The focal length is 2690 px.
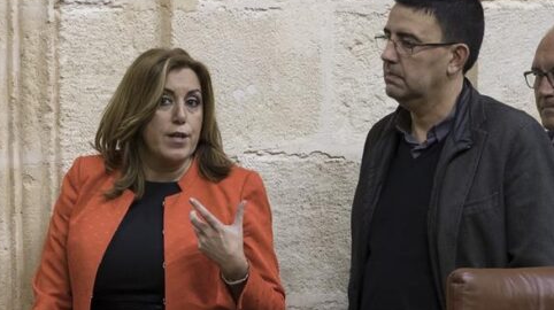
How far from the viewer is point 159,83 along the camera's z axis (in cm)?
693

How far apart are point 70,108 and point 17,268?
48 cm

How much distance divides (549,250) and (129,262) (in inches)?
41.4

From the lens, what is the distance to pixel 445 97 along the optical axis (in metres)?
6.98

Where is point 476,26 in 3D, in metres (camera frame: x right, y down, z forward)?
(0.53, -0.34, 7.10)

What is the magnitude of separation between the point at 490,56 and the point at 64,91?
4.59 ft

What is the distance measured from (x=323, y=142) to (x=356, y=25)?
374 mm

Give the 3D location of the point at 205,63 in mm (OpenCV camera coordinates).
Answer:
(-211, -268, 7890)

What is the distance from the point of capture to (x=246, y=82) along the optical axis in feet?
26.2

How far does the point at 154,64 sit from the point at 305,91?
1.16 metres

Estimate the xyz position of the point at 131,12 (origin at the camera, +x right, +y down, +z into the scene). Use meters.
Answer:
(-0.42, -0.42, 7.83)

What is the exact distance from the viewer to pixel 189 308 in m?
6.73

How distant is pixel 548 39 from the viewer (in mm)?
7541

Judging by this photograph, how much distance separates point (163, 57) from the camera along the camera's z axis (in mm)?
6981

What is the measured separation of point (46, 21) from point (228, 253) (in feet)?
4.64

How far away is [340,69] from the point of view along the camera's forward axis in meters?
8.09

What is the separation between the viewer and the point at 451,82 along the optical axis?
22.9 ft

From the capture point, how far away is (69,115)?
25.2 feet

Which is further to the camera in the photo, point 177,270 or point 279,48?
point 279,48
